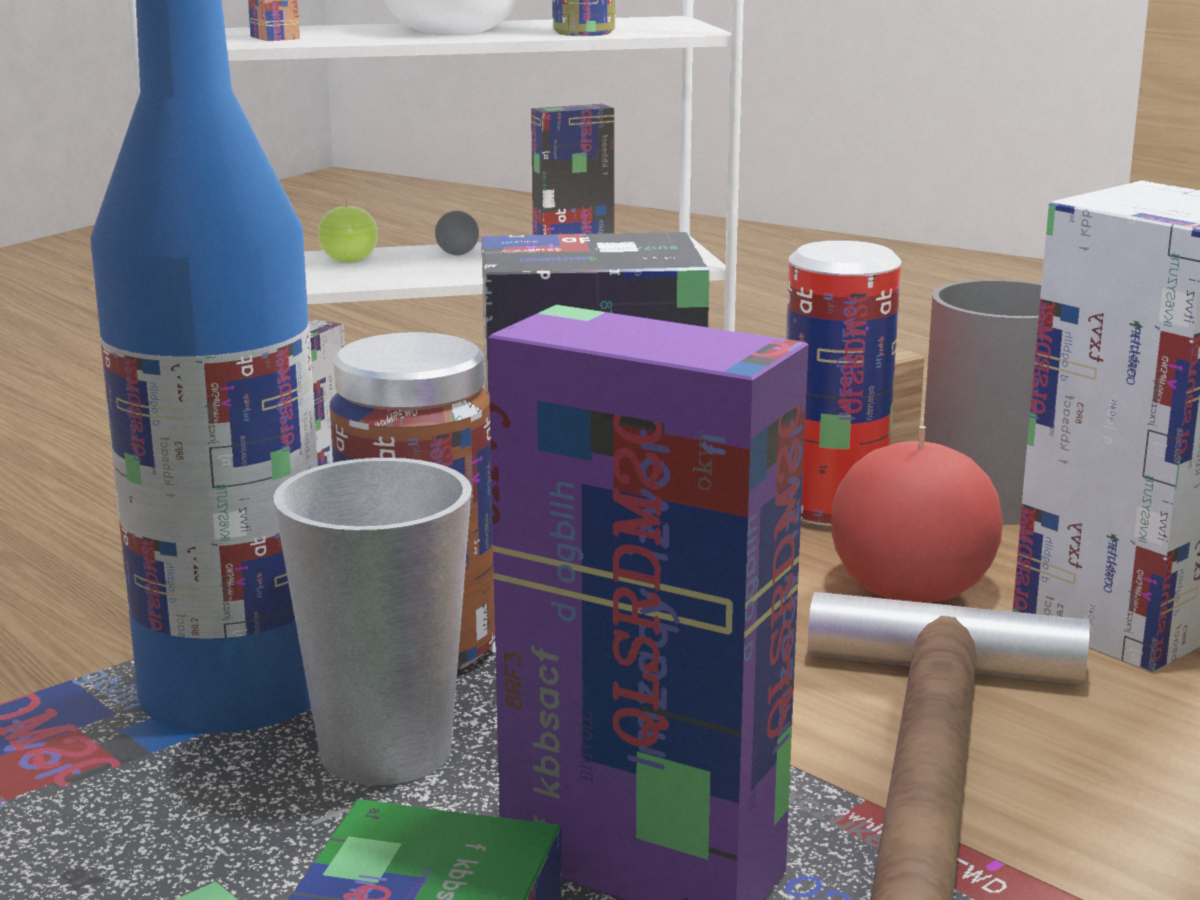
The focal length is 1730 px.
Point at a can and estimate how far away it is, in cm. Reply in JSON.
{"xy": [843, 359], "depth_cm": 81.3}
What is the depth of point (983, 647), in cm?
69.0
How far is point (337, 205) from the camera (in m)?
4.94
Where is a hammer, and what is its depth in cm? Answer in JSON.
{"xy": [938, 711], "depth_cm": 62.3}
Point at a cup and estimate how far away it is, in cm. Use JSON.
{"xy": [378, 609], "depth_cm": 59.3}
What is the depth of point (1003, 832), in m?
0.59
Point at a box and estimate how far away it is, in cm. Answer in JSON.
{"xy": [647, 596], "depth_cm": 51.7}
